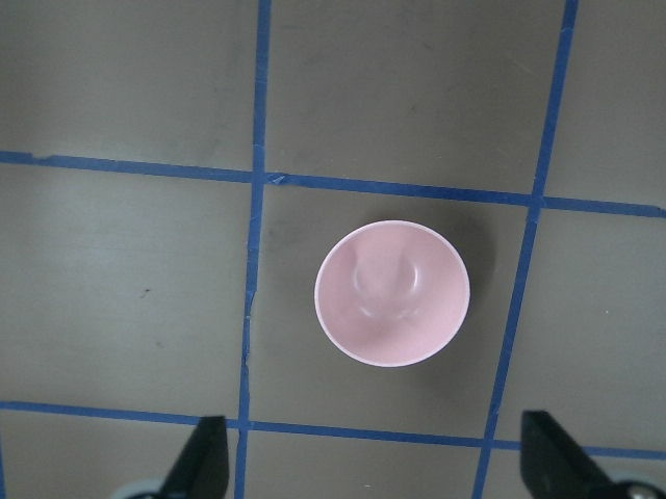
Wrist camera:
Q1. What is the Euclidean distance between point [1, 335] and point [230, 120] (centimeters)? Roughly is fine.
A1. About 29 cm, straight-line.

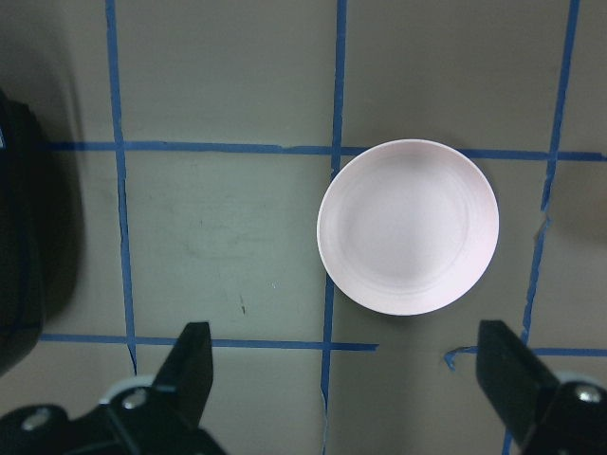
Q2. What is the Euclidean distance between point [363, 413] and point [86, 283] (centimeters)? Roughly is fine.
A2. About 38 cm, straight-line.

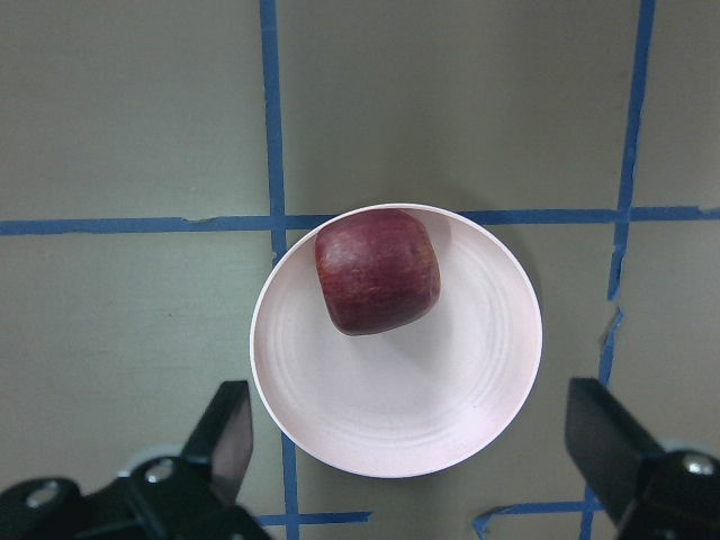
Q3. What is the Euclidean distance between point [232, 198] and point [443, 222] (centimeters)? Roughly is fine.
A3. About 14 cm, straight-line.

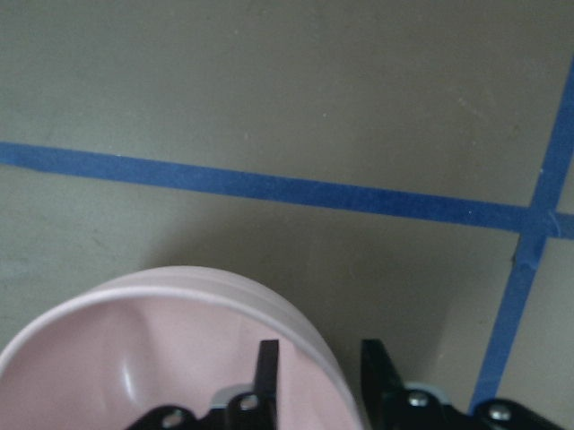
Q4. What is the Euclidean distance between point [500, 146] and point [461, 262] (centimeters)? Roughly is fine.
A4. About 5 cm, straight-line.

